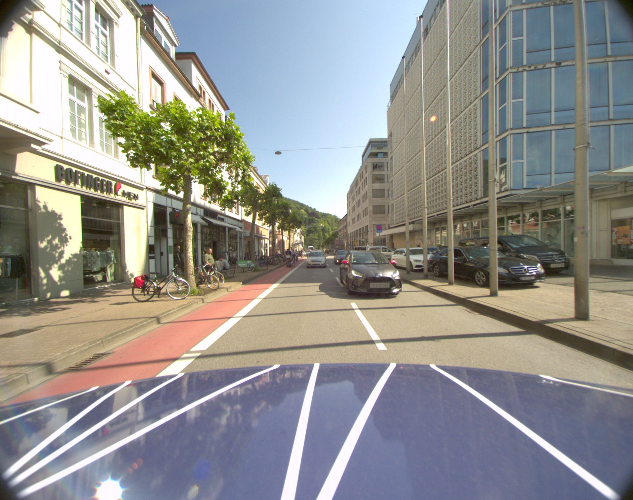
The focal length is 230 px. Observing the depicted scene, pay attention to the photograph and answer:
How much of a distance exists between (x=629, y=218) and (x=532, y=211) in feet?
15.7

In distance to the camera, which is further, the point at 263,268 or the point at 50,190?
the point at 263,268

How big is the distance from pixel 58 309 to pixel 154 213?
292 inches

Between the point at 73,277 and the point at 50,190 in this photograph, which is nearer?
the point at 50,190

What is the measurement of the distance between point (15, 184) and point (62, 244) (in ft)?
7.28

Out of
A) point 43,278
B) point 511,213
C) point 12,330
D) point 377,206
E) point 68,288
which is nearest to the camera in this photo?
point 12,330

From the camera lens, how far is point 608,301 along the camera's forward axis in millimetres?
5828

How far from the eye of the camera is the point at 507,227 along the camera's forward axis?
17.0m

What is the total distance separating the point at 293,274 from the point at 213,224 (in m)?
8.96

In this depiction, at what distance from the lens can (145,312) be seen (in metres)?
6.30

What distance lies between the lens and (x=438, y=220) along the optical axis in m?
24.8

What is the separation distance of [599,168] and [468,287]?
633 inches

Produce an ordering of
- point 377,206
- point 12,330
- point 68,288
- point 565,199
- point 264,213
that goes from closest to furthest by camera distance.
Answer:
point 12,330 → point 68,288 → point 565,199 → point 264,213 → point 377,206

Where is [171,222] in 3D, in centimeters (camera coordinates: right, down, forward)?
(-904, -169, 1418)

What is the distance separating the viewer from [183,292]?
8.29 metres

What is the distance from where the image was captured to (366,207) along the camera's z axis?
62095mm

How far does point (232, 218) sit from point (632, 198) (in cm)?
2830

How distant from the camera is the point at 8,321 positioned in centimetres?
574

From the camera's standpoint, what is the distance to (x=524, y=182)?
50.5ft

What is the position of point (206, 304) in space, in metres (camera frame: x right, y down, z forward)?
(-3.60, 1.80, 7.41)

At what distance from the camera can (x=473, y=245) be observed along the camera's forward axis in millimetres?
10050

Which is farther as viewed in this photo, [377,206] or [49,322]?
[377,206]

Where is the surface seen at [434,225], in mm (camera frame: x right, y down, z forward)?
(14450, -2935, 27535)
